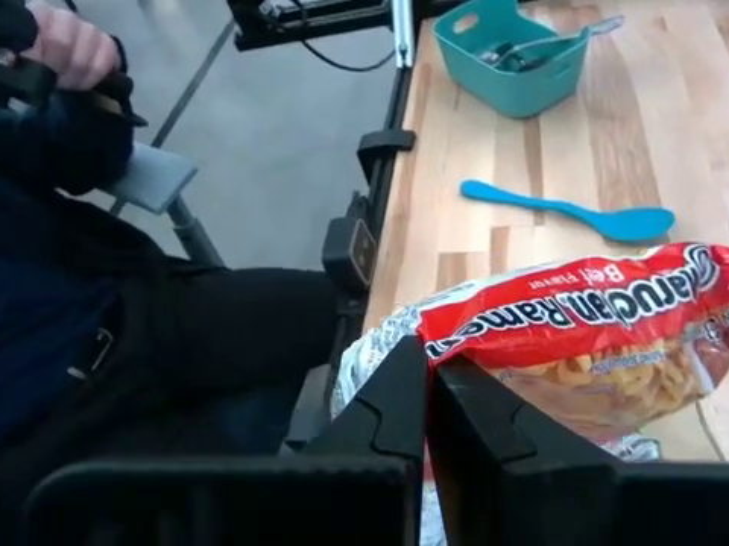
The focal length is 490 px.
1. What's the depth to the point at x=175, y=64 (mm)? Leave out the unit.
2800
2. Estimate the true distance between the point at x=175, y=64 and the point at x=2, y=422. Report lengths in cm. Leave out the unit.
267.3
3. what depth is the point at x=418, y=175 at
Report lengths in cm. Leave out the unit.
48.9
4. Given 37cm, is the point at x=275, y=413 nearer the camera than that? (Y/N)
N
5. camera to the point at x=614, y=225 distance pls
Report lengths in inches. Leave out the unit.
15.1
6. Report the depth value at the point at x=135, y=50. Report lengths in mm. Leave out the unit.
3055
